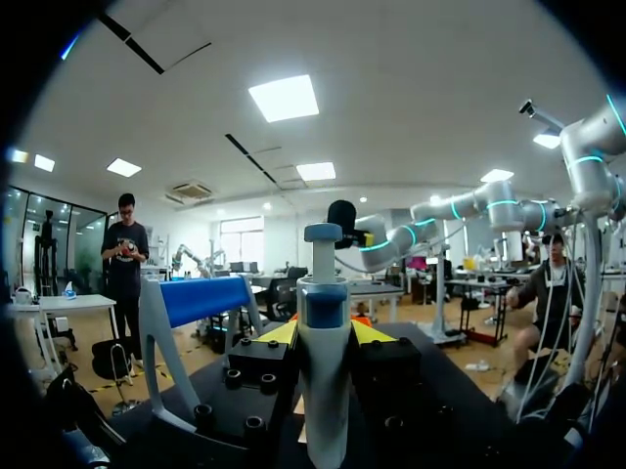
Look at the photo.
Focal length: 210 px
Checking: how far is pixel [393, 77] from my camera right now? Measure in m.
1.37
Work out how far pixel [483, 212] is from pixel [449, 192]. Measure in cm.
439
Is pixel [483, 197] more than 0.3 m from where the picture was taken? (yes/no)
Yes
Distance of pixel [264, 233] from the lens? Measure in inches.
232
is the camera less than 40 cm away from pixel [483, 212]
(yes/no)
No
